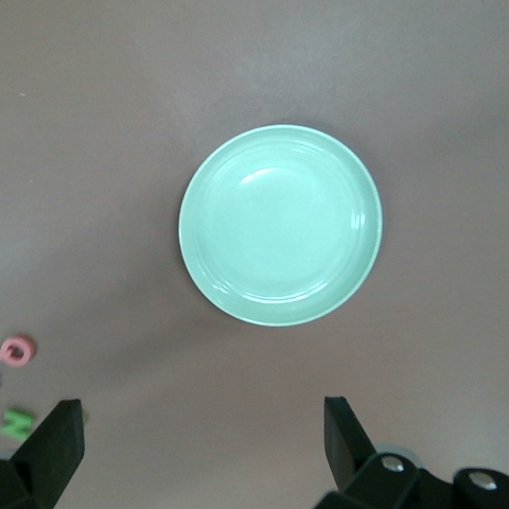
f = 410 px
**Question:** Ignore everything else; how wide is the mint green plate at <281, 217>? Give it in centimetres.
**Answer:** 19.6 cm

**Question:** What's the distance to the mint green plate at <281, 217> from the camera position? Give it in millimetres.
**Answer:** 418 mm

